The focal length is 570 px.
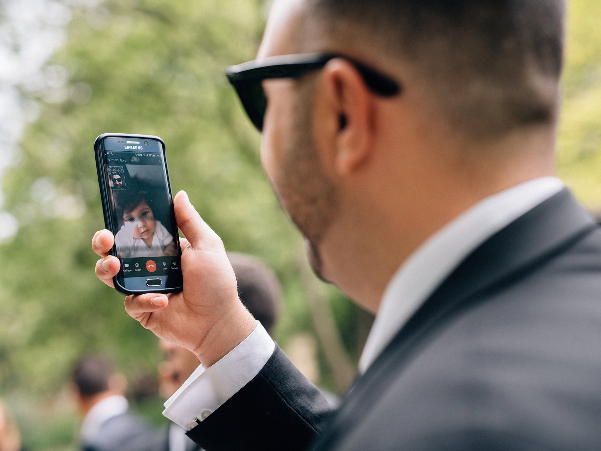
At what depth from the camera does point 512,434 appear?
634mm

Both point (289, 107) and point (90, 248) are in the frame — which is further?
point (90, 248)

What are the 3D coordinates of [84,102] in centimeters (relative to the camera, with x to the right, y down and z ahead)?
(-404, -230, 1068)

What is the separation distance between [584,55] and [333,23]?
837cm

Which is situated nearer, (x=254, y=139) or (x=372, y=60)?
(x=372, y=60)

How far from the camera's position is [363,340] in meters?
13.2

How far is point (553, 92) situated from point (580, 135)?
25.9ft

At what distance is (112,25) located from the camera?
10679 mm

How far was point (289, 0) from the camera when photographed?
112 centimetres

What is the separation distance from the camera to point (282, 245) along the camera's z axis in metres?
12.5

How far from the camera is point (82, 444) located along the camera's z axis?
522cm

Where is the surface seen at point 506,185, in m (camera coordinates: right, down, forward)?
(0.34, -0.07, 0.94)

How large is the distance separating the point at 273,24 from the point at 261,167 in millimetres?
10507

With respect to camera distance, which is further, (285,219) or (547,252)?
(285,219)

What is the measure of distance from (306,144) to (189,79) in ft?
34.0

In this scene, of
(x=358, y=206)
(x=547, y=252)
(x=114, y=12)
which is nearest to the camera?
(x=547, y=252)

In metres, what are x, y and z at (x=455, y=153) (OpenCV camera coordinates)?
(0.26, -0.12, 0.95)

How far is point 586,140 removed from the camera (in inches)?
323

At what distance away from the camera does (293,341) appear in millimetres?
17047

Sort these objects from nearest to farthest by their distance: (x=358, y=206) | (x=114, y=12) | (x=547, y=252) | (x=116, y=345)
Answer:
(x=547, y=252), (x=358, y=206), (x=114, y=12), (x=116, y=345)

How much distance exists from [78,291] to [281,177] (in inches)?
443

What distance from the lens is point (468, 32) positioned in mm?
943

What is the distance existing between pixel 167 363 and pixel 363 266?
119 inches
